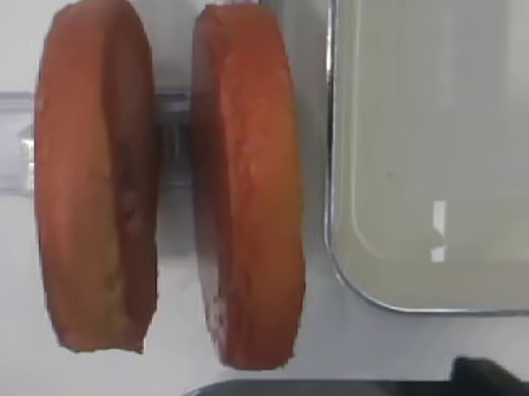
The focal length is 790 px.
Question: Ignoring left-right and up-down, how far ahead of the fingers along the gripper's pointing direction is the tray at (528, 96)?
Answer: 5.9 inches

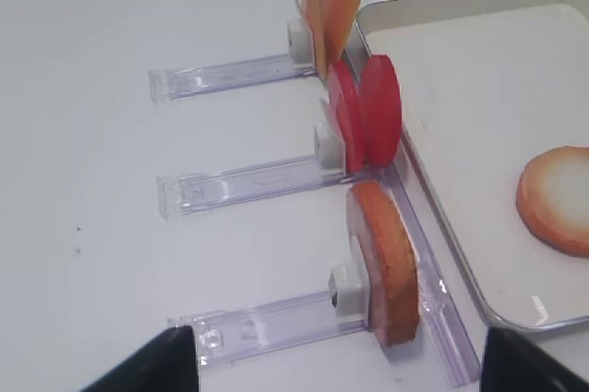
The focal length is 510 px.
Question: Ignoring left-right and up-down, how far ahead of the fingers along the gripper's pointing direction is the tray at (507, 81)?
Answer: 15.3 inches

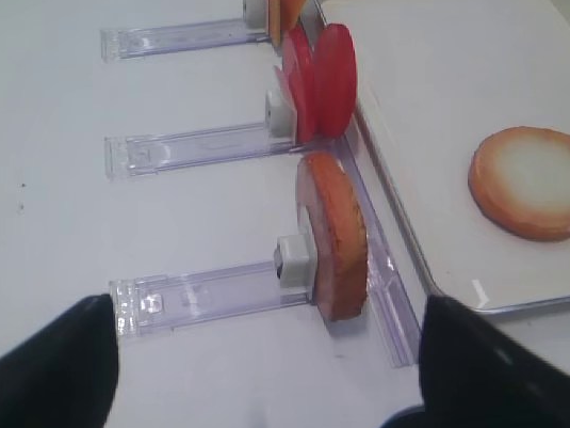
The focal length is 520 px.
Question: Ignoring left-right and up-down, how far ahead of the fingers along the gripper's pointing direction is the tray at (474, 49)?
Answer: 15.3 inches

